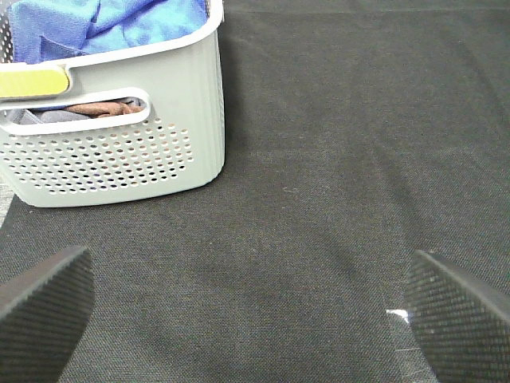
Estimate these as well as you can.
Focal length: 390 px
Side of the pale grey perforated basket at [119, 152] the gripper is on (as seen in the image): right
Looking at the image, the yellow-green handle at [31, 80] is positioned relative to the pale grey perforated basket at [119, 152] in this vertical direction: up.
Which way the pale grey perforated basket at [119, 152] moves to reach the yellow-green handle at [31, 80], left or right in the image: left.
